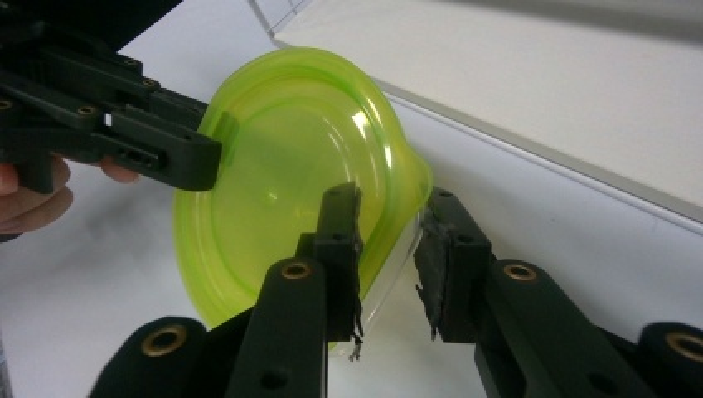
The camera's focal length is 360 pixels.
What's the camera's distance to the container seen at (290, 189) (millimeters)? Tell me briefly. The camera is separated from the container seen at (290, 189) by 131 mm.
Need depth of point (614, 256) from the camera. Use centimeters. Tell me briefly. In camera coordinates, point (614, 256) has a depth of 14.2 cm.
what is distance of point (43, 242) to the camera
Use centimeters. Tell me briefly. The distance between the lens and point (43, 242) is 26.4 cm.
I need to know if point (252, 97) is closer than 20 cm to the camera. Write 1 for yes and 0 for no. 1
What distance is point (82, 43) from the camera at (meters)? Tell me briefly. Point (82, 43) lies at roughly 0.171 m from the camera.
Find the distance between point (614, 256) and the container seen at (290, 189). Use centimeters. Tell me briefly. From point (614, 256) to the container seen at (290, 189) it is 12.9 cm.
